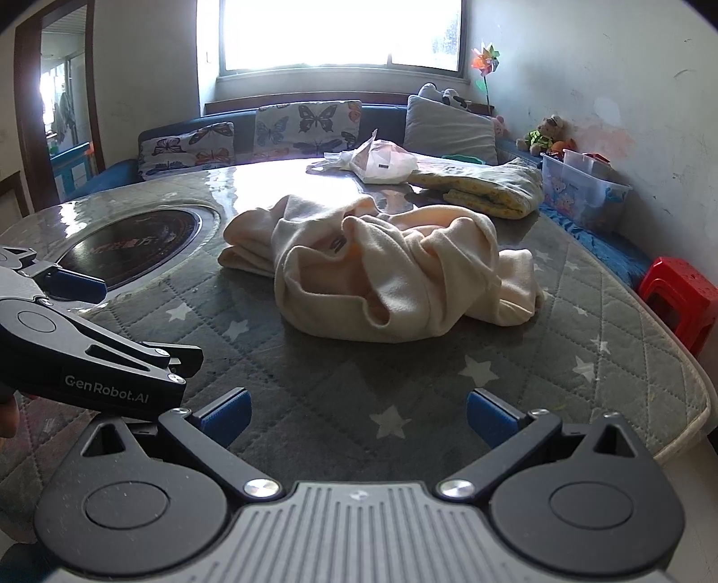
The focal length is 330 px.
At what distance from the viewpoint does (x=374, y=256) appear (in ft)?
0.70

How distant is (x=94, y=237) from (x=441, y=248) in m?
0.48

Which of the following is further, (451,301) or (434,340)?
(434,340)

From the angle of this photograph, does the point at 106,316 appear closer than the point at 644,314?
Yes

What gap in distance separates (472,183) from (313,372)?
0.34 m

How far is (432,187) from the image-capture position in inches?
18.18

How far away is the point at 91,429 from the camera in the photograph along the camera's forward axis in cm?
6.0

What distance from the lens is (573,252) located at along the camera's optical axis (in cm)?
34.4

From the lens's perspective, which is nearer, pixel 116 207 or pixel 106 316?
pixel 106 316

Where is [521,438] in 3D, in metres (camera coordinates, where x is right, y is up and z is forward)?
(0.039, -0.032, 0.072)

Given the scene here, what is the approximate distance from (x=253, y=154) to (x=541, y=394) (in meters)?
1.92

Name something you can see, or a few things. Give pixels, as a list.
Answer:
- red stool [677, 301]

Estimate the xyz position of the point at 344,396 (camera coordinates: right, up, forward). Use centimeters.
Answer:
(-1.0, -4.8, 18.1)

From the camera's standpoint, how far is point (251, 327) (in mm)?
224

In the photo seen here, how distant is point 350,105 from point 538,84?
1196 millimetres

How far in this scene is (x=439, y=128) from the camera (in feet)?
5.69

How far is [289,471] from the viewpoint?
14.4cm

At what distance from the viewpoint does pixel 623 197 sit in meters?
1.09
